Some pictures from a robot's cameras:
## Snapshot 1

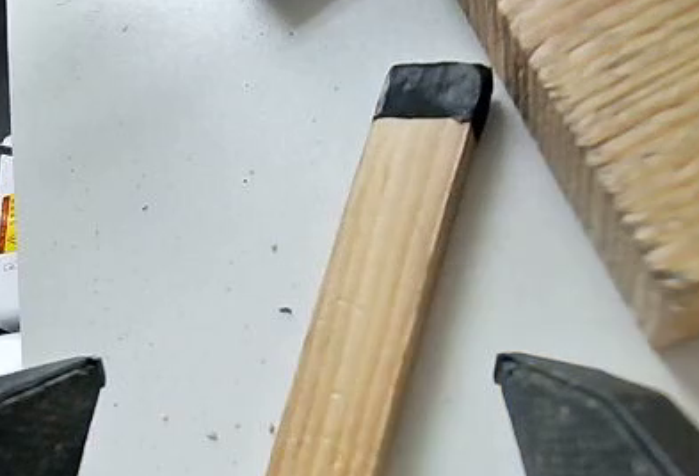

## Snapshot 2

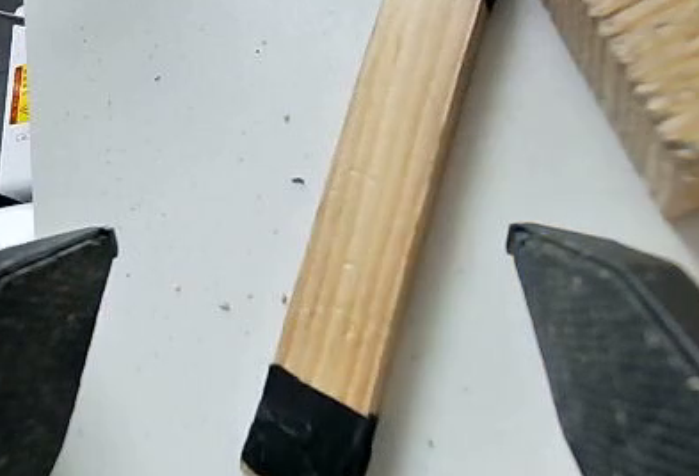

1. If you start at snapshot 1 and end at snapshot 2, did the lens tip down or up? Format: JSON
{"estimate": "down"}
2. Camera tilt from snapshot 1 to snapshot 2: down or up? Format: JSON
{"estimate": "down"}
